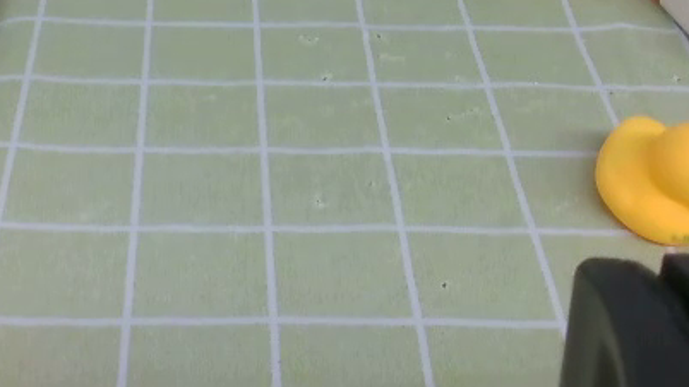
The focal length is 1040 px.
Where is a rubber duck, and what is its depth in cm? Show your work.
Location: (667, 178)
Edges: (660, 244), (671, 128)
Span in the image = √((671 - 660)² + (244 - 128)²) = 117 px
True span ≈ 4.1 cm
Distance from the camera = focal length × true span / span in the image = 1040 × 4.1 / 117 = 36.4 cm
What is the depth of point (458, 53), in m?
0.444
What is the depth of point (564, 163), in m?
0.397
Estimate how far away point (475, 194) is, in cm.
38.1
